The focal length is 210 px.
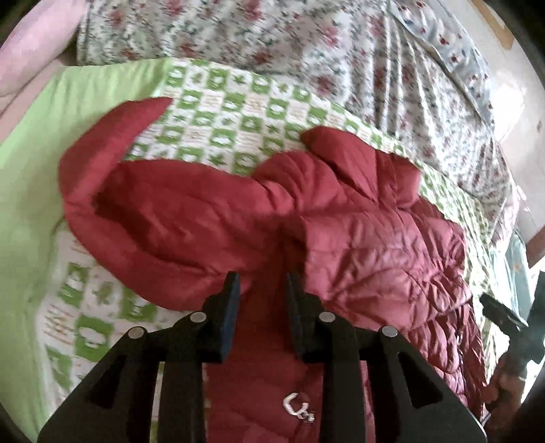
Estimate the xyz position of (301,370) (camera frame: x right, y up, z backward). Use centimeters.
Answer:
(3.3, -12.2, -14.0)

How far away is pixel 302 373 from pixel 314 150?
29.4 cm

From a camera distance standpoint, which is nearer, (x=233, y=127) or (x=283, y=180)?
(x=283, y=180)

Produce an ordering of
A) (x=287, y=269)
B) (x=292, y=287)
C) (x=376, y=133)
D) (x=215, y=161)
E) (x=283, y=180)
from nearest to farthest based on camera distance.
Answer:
(x=292, y=287)
(x=287, y=269)
(x=283, y=180)
(x=215, y=161)
(x=376, y=133)

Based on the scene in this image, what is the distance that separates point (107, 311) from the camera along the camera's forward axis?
0.14 metres

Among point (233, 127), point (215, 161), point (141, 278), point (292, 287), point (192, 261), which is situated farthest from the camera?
point (233, 127)

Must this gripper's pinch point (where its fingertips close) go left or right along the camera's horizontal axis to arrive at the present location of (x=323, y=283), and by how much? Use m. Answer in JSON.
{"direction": "right", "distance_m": 0.052}

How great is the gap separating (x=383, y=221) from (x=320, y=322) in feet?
0.58

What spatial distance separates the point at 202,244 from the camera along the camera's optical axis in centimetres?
15.5

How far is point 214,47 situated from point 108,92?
0.735ft

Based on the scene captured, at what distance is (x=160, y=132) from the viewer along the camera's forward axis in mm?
280

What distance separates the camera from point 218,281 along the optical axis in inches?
5.83

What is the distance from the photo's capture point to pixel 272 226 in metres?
0.18

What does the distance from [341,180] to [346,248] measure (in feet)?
0.49

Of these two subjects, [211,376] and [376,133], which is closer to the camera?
[211,376]

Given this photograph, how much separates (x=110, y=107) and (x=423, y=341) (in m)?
0.62

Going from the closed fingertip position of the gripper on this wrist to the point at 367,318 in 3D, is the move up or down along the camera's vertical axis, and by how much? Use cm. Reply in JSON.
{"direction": "down", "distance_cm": 5.2}

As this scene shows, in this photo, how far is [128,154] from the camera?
24.3 centimetres

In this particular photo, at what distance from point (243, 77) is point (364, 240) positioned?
0.34 metres

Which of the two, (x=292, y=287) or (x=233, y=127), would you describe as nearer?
(x=292, y=287)

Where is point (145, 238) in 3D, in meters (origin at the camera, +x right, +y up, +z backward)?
(-0.094, -0.012, -0.151)

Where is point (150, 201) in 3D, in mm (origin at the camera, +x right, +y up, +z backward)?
(-97, 19, -162)

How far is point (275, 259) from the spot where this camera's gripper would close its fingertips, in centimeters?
4.6

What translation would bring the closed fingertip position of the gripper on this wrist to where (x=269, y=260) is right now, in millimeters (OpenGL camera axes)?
(7, 3, -42)

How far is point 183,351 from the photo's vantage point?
5.8cm

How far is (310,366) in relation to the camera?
0.467 ft

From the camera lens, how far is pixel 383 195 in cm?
31.6
